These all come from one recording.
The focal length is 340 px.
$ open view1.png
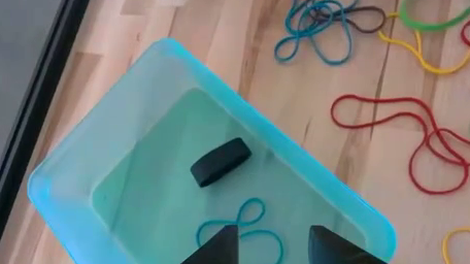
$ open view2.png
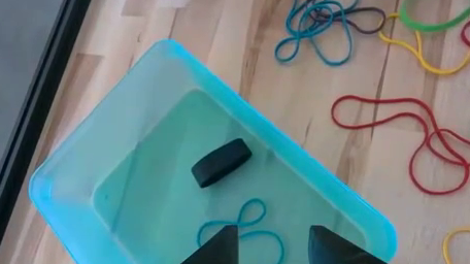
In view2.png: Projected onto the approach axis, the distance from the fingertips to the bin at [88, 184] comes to 225 mm.
